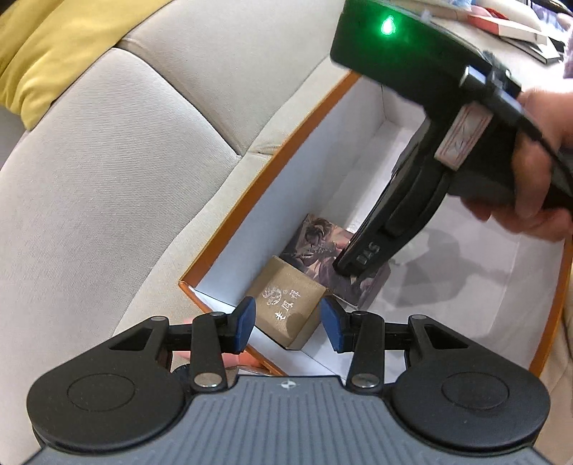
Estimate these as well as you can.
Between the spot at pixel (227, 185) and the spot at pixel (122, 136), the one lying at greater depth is the spot at pixel (227, 185).
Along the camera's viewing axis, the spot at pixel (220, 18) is 274mm out.
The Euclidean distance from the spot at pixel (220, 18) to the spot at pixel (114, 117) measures 209mm.
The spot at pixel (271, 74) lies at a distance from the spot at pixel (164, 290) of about 333mm.
